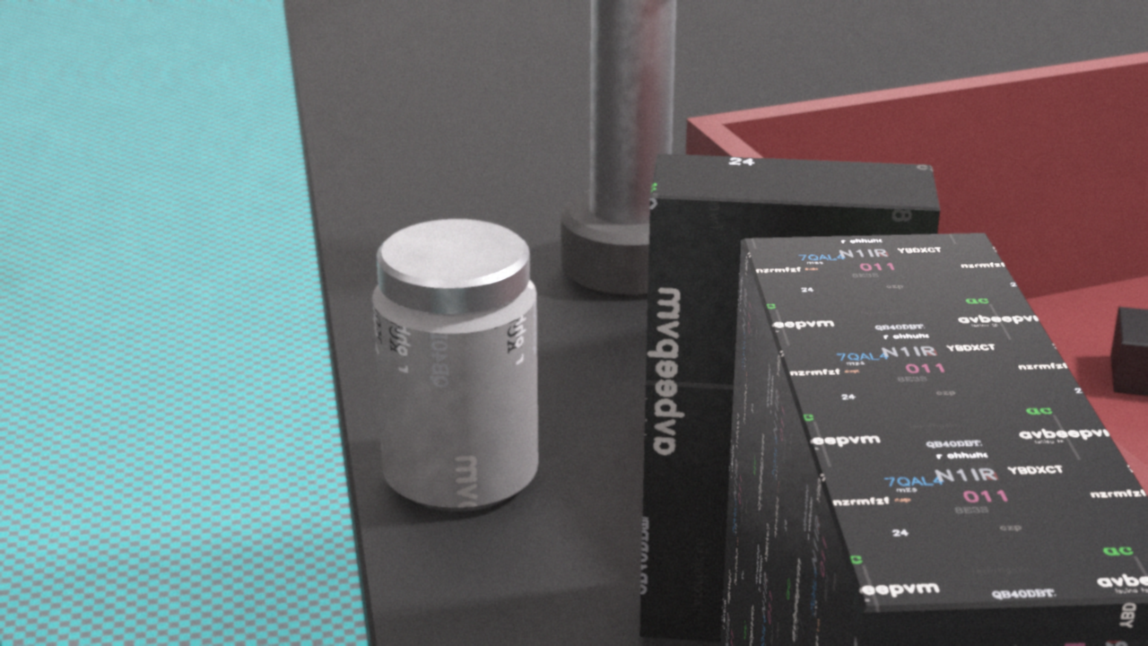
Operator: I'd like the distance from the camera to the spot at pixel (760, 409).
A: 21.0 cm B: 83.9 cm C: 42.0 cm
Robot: C
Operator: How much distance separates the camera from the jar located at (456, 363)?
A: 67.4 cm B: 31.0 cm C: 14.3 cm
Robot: A
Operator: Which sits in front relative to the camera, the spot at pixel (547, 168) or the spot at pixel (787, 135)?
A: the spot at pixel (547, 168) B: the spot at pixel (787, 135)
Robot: B
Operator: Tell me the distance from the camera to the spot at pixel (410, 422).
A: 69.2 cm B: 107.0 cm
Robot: A
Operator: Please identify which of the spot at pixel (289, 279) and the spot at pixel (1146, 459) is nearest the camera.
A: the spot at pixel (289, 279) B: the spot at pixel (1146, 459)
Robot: B
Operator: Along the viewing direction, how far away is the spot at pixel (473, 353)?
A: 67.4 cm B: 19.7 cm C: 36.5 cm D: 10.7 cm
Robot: A
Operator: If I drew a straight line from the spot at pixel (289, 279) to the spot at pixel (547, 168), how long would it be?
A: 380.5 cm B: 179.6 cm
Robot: B
